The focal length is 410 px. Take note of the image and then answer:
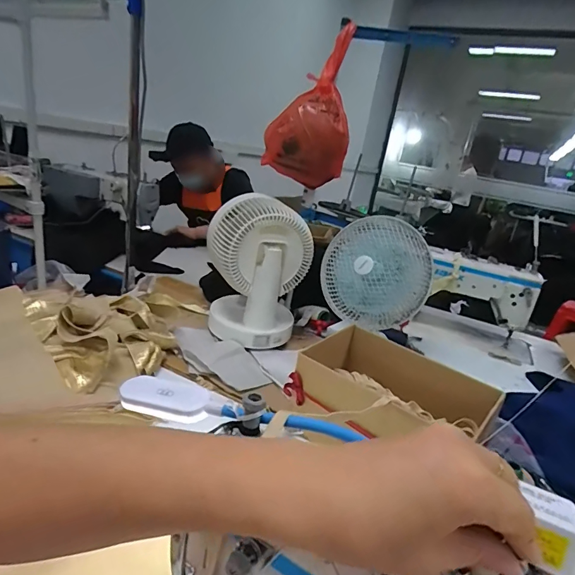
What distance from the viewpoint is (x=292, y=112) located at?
34.73 inches

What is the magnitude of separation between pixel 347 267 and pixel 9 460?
647 mm

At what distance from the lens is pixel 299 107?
2.835 ft

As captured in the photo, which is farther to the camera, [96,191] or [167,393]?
[96,191]

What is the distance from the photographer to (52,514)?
191mm

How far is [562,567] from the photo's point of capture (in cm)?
23.5

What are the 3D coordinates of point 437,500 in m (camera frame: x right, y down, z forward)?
(0.066, 0.094, 0.181)

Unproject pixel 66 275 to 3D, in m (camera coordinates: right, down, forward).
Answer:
(-0.499, -0.028, 0.925)

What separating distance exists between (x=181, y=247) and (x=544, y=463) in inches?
51.84

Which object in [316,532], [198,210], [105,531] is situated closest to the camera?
[316,532]

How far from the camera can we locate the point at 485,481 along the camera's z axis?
0.603ft

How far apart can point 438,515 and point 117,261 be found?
1.31m

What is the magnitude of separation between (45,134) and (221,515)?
7.564 feet

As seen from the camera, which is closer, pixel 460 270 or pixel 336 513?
pixel 336 513

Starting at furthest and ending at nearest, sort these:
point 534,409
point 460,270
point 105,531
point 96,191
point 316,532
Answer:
point 96,191 → point 460,270 → point 534,409 → point 105,531 → point 316,532

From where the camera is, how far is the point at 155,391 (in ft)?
1.10

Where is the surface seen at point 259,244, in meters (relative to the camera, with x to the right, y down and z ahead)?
(-0.059, -0.091, 0.859)

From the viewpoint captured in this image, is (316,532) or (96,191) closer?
(316,532)

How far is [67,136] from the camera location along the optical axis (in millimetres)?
2042

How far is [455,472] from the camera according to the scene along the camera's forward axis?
0.606 feet

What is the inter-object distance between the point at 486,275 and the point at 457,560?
1.06 m

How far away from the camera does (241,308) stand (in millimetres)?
984
